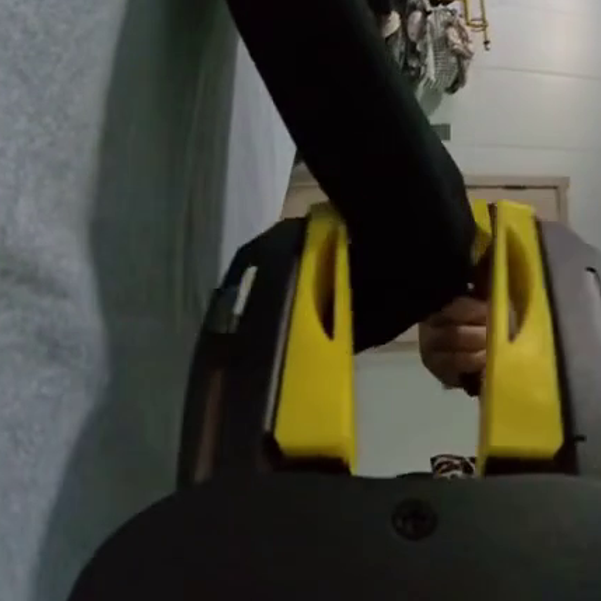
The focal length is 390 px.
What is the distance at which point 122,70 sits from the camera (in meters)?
0.122

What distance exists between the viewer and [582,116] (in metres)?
2.071

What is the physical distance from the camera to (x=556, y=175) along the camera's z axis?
2161mm

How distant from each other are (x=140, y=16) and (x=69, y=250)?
89 millimetres

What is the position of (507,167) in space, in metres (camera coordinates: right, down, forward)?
(1.325, -0.839, 2.206)

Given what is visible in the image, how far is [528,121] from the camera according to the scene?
2143 millimetres

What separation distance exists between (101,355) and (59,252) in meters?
0.039

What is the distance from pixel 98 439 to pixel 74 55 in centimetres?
11.7

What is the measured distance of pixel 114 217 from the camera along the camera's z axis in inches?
5.33

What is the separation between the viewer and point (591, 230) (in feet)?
7.058

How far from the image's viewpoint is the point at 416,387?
7.934 ft

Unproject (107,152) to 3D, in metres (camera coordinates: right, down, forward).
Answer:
(-0.069, -0.046, 0.125)

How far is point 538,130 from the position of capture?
214.1cm

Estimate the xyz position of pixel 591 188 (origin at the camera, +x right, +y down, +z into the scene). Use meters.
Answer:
(1.981, -0.710, 2.131)

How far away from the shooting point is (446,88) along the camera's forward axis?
1950mm

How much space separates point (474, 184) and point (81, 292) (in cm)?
240.5
